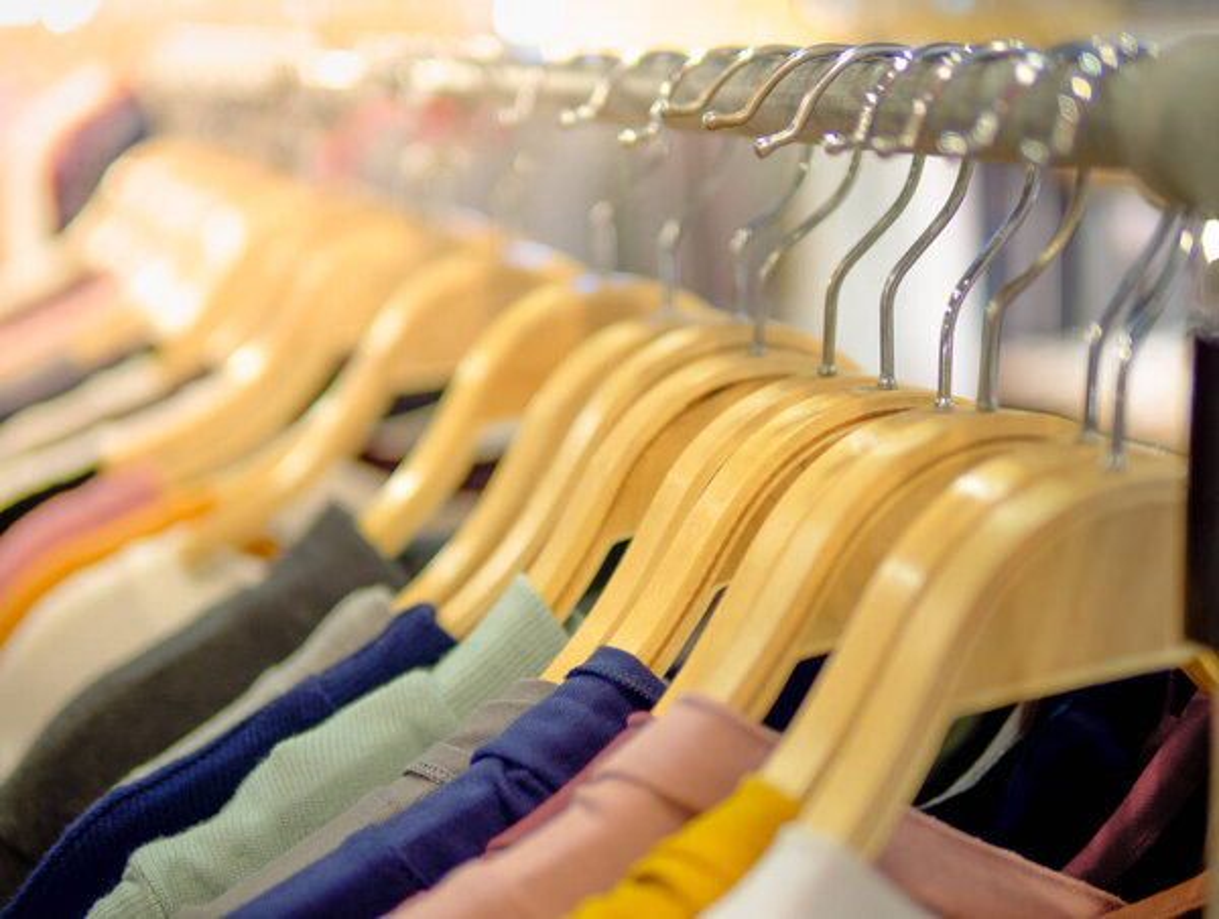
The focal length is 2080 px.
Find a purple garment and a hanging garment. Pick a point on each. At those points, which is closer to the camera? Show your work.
Purple garment: pixel (1152, 802), depth ≈ 57.2 cm
Hanging garment: pixel (291, 669), depth ≈ 66.2 cm
Depths: 57.2 < 66.2
Closer to the camera: purple garment
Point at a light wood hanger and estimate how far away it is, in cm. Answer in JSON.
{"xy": [860, 495], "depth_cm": 52.5}
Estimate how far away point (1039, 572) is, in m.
0.49
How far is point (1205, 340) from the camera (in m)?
0.48
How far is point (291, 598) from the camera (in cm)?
72.0
